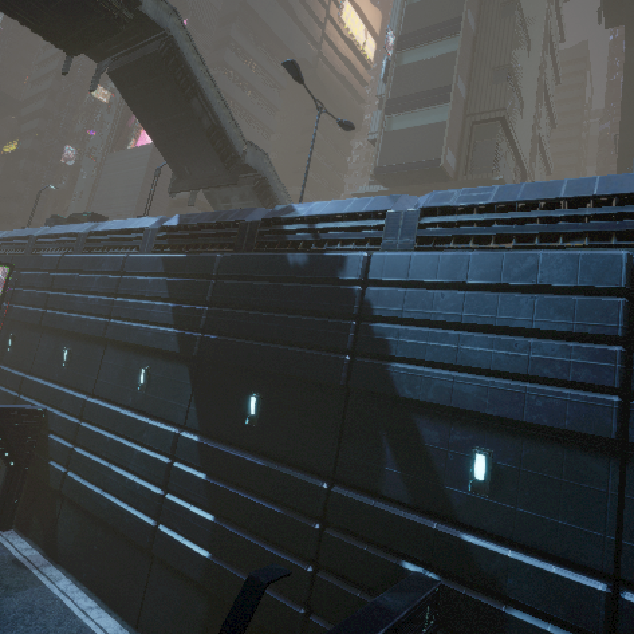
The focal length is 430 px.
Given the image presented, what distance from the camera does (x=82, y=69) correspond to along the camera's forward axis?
57619mm

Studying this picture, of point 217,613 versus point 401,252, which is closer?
point 401,252

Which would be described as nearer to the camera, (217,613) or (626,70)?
(217,613)

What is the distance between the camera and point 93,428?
17.4 meters

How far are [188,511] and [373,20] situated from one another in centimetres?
7447

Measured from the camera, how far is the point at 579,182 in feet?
30.7

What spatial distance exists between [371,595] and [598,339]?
7.26m

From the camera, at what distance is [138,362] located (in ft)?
55.4

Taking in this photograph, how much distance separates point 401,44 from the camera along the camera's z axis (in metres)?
34.0

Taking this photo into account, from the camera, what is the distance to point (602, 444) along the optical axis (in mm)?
7665

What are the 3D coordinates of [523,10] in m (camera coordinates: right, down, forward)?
(17.03, -25.29, 32.81)

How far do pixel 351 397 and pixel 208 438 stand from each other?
537 centimetres

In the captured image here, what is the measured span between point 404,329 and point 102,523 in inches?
516

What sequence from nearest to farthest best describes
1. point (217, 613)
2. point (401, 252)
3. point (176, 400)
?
point (401, 252) < point (217, 613) < point (176, 400)

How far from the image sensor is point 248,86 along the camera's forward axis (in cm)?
4772

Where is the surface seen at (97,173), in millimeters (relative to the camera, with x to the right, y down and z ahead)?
(-25803, -17157, 52281)

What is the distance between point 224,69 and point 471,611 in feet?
165

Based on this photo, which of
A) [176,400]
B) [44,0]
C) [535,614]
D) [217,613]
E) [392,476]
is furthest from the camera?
[44,0]

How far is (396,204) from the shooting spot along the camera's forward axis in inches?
475

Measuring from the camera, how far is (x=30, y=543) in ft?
60.1

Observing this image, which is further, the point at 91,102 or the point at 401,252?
the point at 91,102

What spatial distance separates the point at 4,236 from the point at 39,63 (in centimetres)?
5254

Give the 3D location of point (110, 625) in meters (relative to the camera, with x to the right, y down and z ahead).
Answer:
(-6.18, 9.31, 14.06)
